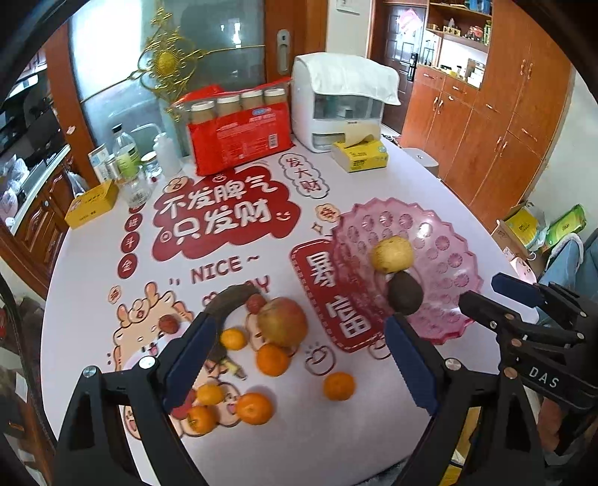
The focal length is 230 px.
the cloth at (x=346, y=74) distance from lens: 446 mm
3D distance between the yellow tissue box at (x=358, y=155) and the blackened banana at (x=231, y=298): 462 mm
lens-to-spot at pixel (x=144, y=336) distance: 297 mm
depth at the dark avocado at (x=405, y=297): 299 mm
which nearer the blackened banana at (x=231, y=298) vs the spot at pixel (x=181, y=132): the blackened banana at (x=231, y=298)
